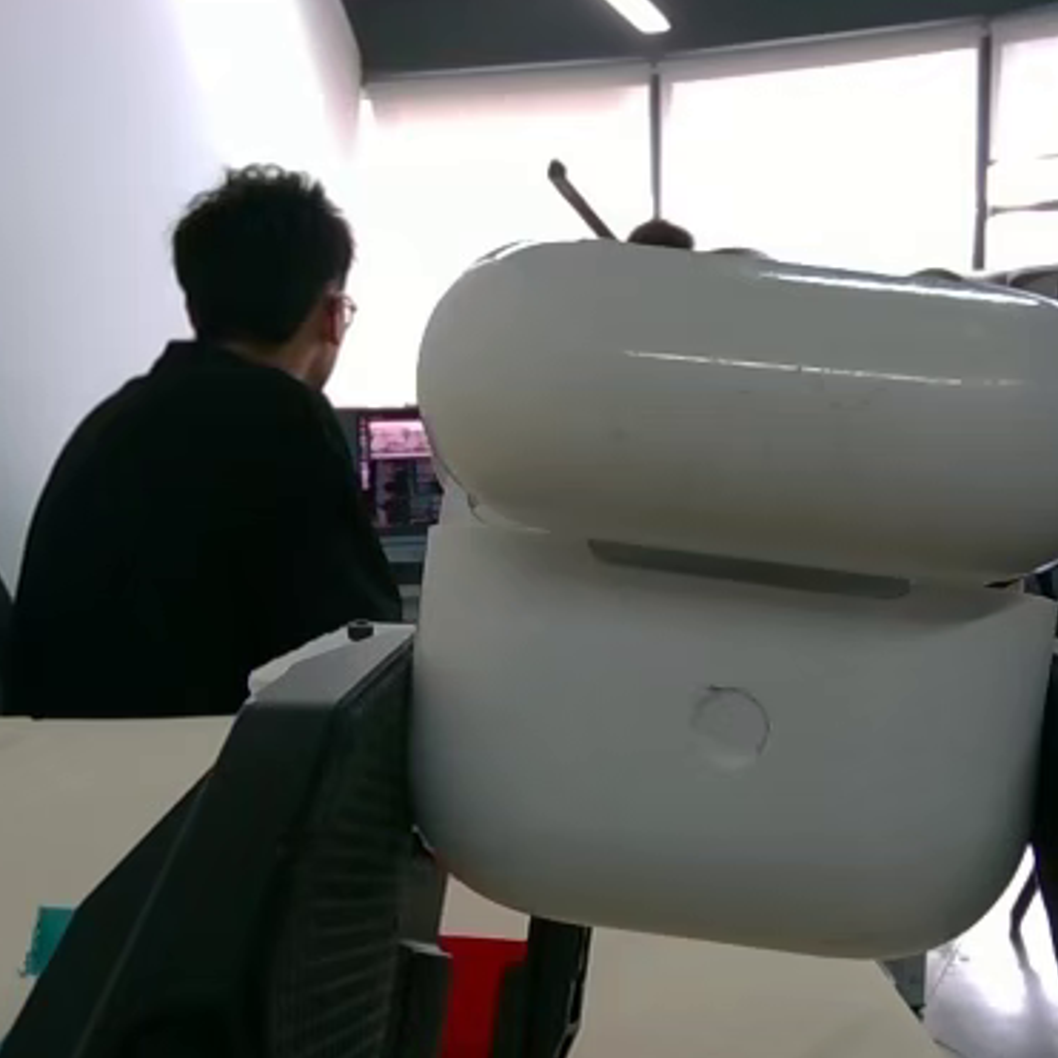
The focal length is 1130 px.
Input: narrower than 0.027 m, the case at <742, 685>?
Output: No
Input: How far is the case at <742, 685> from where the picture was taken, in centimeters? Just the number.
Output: 8.4
